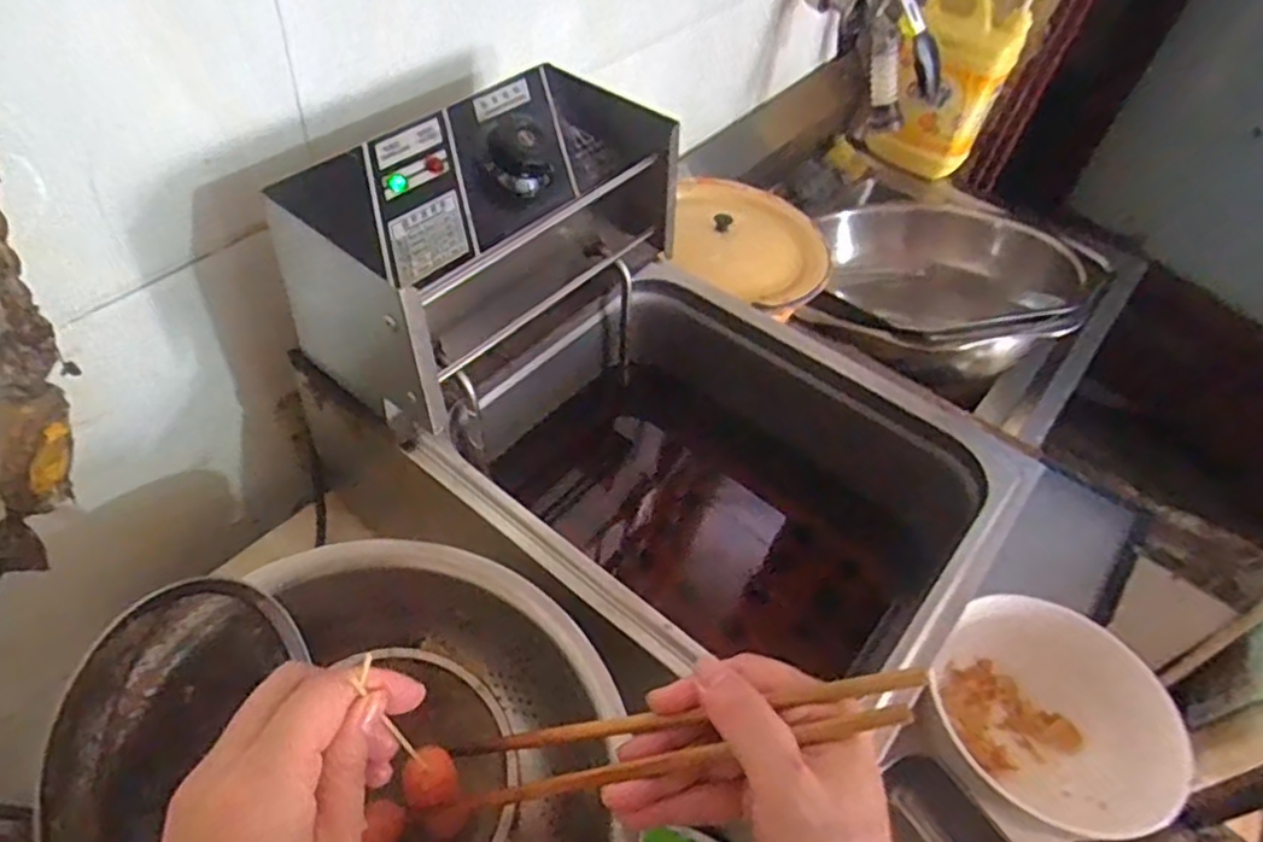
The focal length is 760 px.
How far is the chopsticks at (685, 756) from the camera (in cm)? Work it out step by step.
Opposite edges: (465, 753), (924, 672)
Real size ~ 19.5 cm
Size in pixels = sqrt((924 - 465)**2 + (753 - 672)**2) = 466 px
Distance = focal length * real size / size in pixels = 760 * 19.5 / 466 = 31.8 cm
